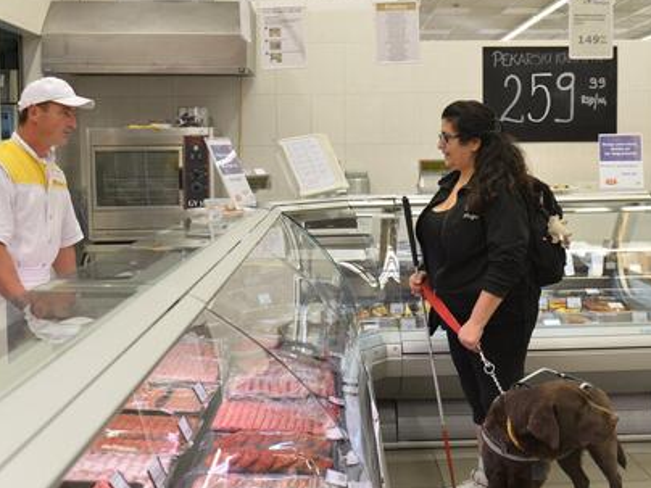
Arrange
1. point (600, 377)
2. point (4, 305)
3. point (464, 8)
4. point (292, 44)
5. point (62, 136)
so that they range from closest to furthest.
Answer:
point (4, 305), point (62, 136), point (600, 377), point (292, 44), point (464, 8)

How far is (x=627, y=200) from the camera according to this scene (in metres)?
4.82

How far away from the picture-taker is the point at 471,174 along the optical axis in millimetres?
3677

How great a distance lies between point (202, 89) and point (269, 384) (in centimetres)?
499

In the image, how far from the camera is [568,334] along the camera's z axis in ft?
15.4

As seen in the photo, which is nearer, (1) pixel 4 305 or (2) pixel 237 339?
(1) pixel 4 305

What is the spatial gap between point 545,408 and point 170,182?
404 centimetres

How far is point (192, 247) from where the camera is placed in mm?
2670

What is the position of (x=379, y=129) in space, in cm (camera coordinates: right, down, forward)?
(44, -93, 747)

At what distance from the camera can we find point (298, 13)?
5.78 m

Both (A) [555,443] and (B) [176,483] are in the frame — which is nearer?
(B) [176,483]

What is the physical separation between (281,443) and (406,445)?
252 cm

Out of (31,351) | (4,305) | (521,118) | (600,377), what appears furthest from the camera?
(521,118)

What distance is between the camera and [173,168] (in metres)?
6.47

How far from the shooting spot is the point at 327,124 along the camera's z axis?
294 inches

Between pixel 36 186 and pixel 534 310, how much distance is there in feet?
6.60

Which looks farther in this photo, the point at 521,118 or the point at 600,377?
the point at 521,118

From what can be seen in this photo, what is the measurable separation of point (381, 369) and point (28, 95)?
2.10 metres

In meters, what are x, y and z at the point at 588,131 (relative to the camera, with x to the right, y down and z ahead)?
(2.09, -0.89, 7.25)

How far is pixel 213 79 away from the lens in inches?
289

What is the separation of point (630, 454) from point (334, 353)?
210 centimetres

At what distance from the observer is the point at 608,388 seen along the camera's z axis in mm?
4821

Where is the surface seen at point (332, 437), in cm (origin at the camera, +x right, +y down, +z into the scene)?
(2, 55, 257)
